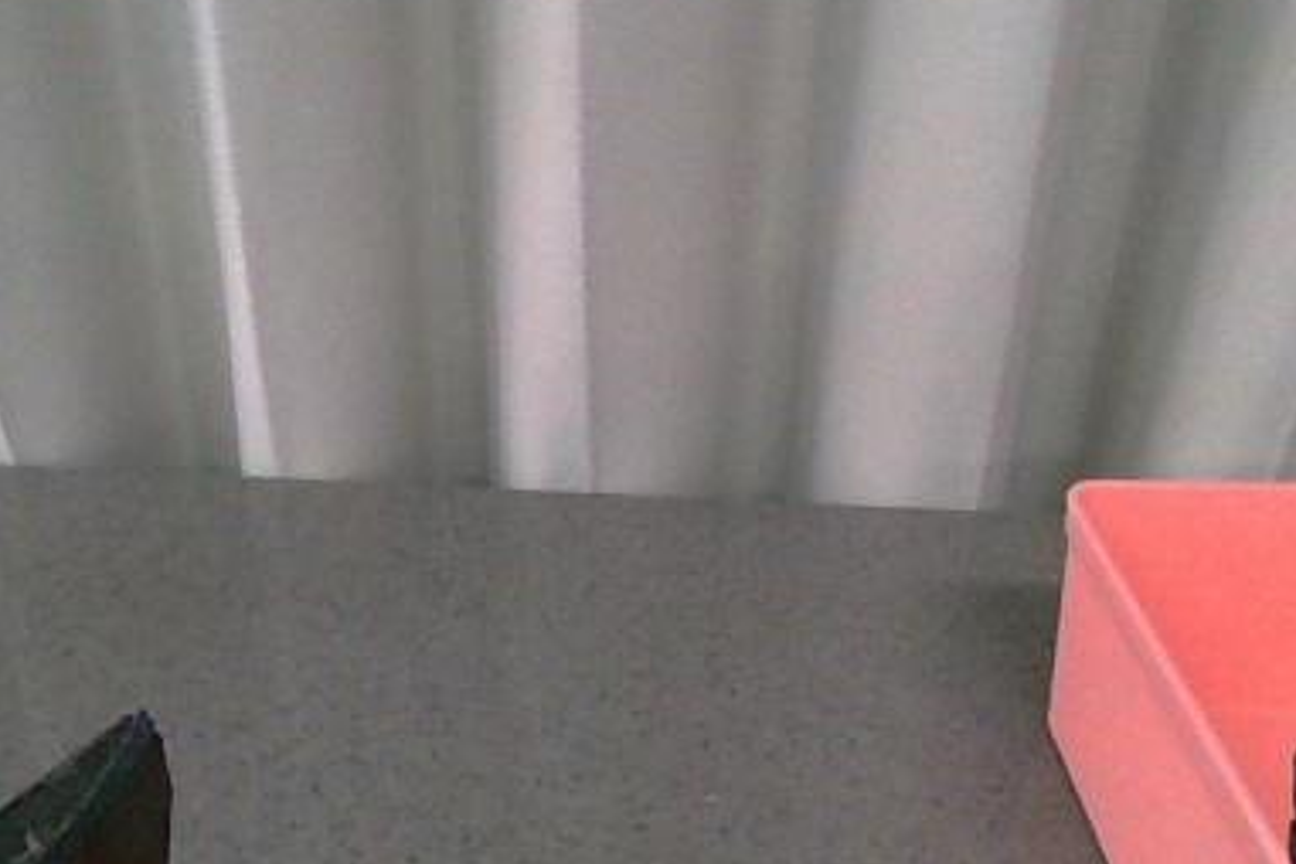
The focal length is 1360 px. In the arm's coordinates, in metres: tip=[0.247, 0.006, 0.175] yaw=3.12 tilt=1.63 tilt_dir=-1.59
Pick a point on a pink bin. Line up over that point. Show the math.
Pink bin: pixel (1178, 784)
Where the gripper would land: below the image
Gap right in the image ≈ 0.161 m
Gap up in the image ≈ 0.237 m
Image right, in the arm's axes = (cos(yaw), sin(yaw)) = (cos(3.12), sin(3.12)) = (-1.000, 0.022)
Image up, in the arm's axes = (-sin(yaw), cos(yaw)) = (-0.022, -1.000)
Move = gap right * image right + gap up * image up = 0.161 * (-1.000, 0.022) + 0.237 * (-0.022, -1.000) = (-0.166, -0.233) m
Target = tip + move = (0.247, 0.006) + (-0.166, -0.233) = (0.081, -0.227) m
Length of the move = sqrt((-0.166)^2 + (-0.233)^2) = 0.286 m
Lined up already (within 0.02 m)? 0.286 >= 0.02, so no
